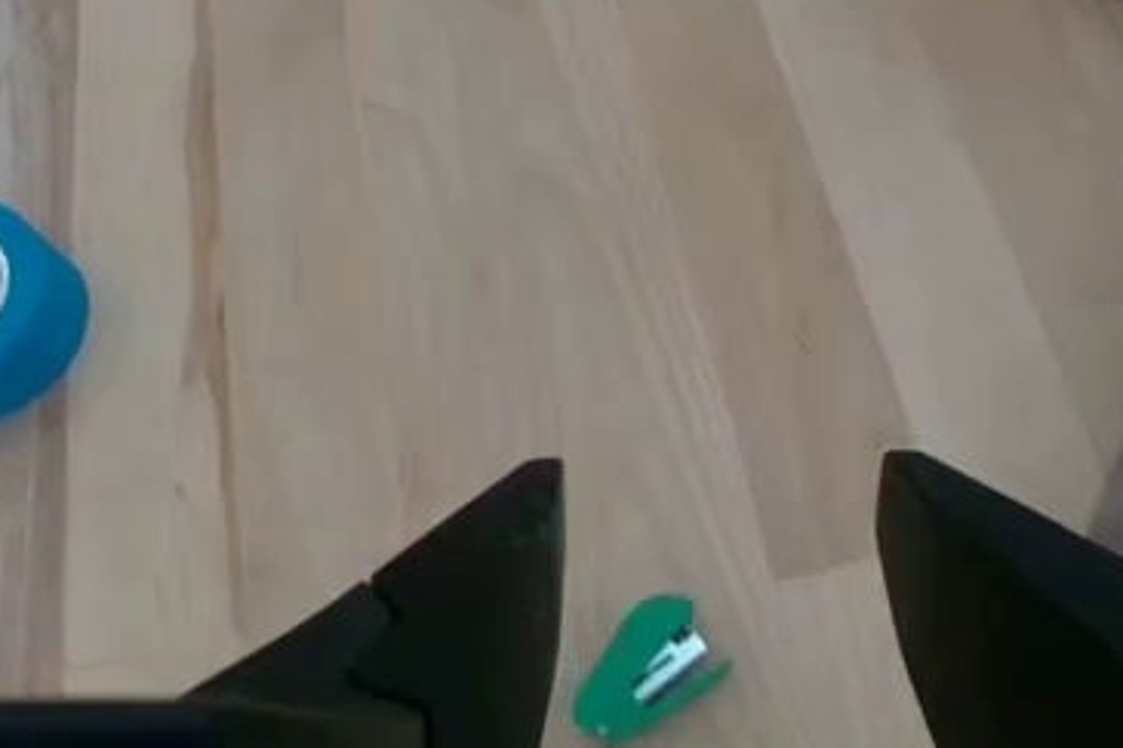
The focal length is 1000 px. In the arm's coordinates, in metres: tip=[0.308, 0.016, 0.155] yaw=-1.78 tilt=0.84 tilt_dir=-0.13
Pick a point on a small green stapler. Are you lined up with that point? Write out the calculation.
Small green stapler: pixel (647, 669)
Spot straight below the gripper: (717, 683)
Offset right in the picture ~ -0.017 m
Offset up in the picture ~ 0.003 m
Picture right, in the arm's axes = (cos(yaw), sin(yaw)) = (cos(-1.78), sin(-1.78)) = (-0.208, -0.978)
Picture up, in the arm's axes = (-sin(yaw), cos(yaw)) = (0.978, -0.208)
Move = offset right * picture right + offset up * picture up = -0.017 * (-0.208, -0.978) + 0.003 * (0.978, -0.208) = (0.006, 0.016) m
New position = tip + move = (0.308, 0.016) + (0.006, 0.016) = (0.314, 0.032) m
Distance to move = sqrt(0.006**2 + 0.016**2) = 0.017 m
Lined up (within 0.02 m)? 0.017 < 0.02, so yes
